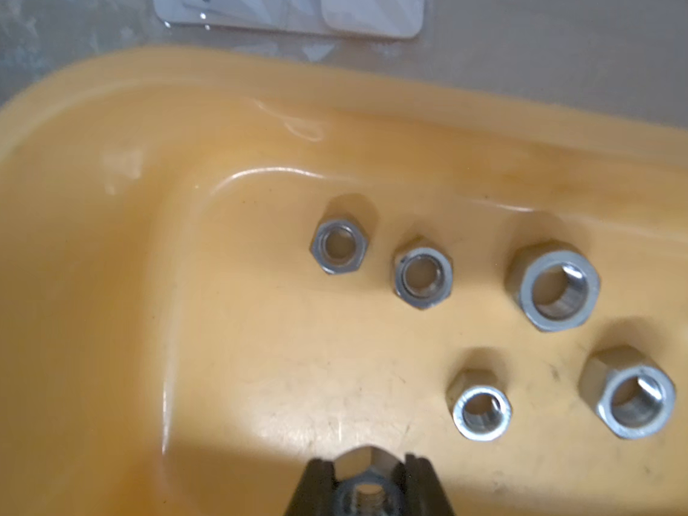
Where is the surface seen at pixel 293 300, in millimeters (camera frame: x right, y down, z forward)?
(-17, 13, 142)

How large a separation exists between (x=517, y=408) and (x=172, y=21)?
0.164m

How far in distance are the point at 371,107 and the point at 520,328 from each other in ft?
0.333

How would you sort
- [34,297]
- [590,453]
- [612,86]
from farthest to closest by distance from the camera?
[590,453] → [612,86] → [34,297]

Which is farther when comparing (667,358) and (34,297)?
(667,358)

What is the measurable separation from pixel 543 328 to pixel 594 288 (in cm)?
1.9

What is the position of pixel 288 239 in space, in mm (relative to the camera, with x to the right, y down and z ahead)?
(-18, -6, 138)

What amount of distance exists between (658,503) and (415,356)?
10.5 centimetres

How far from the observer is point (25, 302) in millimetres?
94

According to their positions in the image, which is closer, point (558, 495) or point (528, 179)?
point (528, 179)

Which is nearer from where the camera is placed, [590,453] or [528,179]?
[528,179]

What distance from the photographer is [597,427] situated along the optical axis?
0.464 feet

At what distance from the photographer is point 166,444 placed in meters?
0.153

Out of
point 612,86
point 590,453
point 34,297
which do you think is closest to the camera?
point 34,297

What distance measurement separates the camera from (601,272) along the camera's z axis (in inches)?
5.13

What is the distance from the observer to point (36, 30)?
133 millimetres

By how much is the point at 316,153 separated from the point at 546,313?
0.087m

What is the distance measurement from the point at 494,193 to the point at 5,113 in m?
0.119

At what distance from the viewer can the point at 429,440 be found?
5.82 inches

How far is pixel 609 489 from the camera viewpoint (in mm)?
145

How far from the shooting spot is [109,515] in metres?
0.135

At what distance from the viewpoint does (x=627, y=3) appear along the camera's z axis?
118mm

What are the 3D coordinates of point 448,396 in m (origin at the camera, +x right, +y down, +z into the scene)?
(0.036, 0.045, 0.140)
